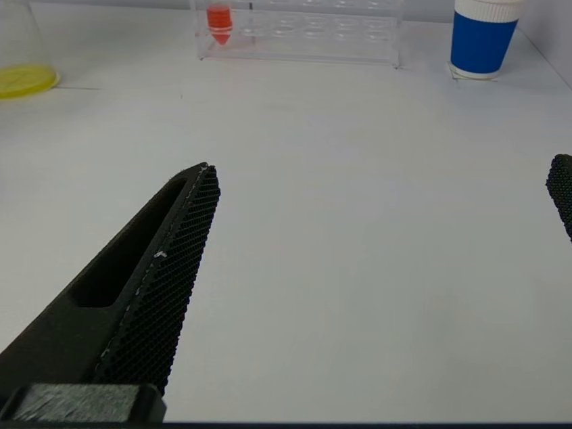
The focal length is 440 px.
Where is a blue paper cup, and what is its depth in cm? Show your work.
Pixel: (485, 18)
Endpoints: (453, 27), (513, 32)
Size in the image = √((513 − 453)² + (32 − 27)²) = 60 px
Actual size ≈ 6.3 cm
Distance = focal length × actual size ÷ size in the image = 440 × 6.3 ÷ 60 = 46.2 cm
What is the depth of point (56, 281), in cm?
25.9
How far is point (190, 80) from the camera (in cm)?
47.0
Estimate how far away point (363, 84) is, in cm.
48.0
